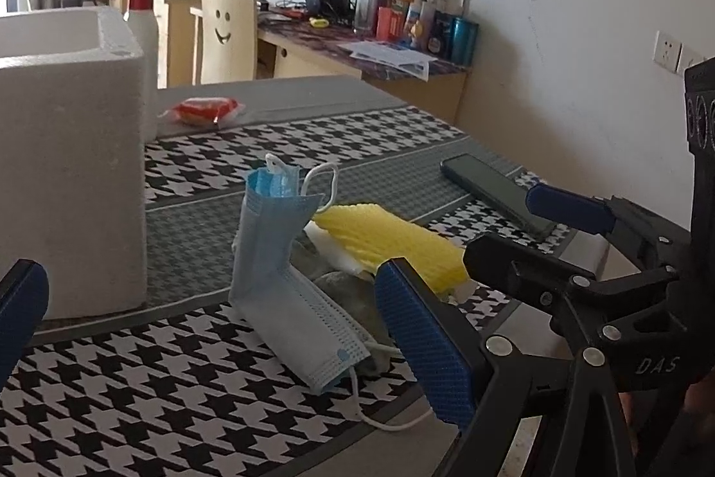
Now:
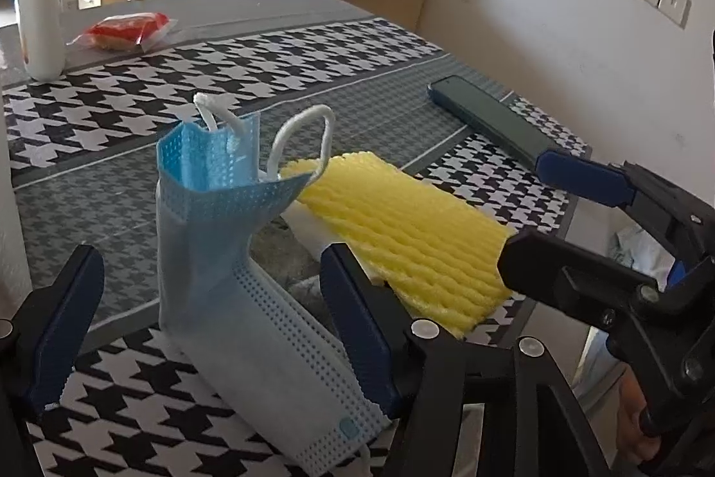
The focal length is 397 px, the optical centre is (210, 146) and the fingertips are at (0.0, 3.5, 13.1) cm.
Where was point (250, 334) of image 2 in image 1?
[288, 304]
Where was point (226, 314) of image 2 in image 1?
[272, 292]
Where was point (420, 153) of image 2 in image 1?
[425, 213]
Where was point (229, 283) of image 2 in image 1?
[274, 276]
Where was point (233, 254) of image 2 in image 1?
[278, 256]
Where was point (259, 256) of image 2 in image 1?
[295, 264]
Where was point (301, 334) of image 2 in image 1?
[321, 305]
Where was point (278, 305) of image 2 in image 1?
[306, 288]
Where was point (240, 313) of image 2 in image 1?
[281, 291]
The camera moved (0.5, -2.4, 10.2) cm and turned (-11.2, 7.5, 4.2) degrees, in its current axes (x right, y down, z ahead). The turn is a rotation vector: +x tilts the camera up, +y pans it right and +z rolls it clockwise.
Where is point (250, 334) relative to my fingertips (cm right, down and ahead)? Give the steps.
Match in image 1: (288, 304)
Lens distortion: large, but it mostly cancels out here
Without the rotation = (288, 304) rotated by (11.2, -7.5, -4.2) degrees = (240, 214)
Shift in y = 214 - 334 = -120 px
Pixels from centre = 214 - 146 = 68 px
Depth = (focal length × move down - pixels from centre × move ahead) / shift = (397 × (-2.4) - 68 × 10.2) / (-120) = (-952.8 - 693.6) / (-120) = -1646.4 / (-120) = 13.7 cm
Right of the camera ≈ 1.5 cm
Down from the camera ≈ 7.0 cm
Offset = (right, down, depth) - fingertips = (1.5, 7.0, 13.7) - (0.0, 3.5, 13.1) = (1.5, 3.5, 0.6) cm
Would closing now pinch that exact spot? no
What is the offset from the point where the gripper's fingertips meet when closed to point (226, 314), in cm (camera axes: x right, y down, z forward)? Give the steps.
Match in image 1: (272, 292)
Lens distortion: small
Without the rotation = (272, 292) rotated by (11.2, -7.5, -4.2) degrees = (225, 205)
Shift in y = 205 - 314 = -109 px
Pixels from centre = 205 - 146 = 59 px
Depth = (focal length × move down - pixels from centre × move ahead) / shift = (397 × (-2.4) - 59 × 10.2) / (-109) = (-952.8 - 601.8) / (-109) = -1554.6 / (-109) = 14.3 cm
Right of the camera ≈ 0.6 cm
Down from the camera ≈ 6.4 cm
Offset = (right, down, depth) - fingertips = (0.6, 6.4, 14.3) - (0.0, 3.5, 13.1) = (0.6, 2.9, 1.2) cm
Would closing now pinch that exact spot? no
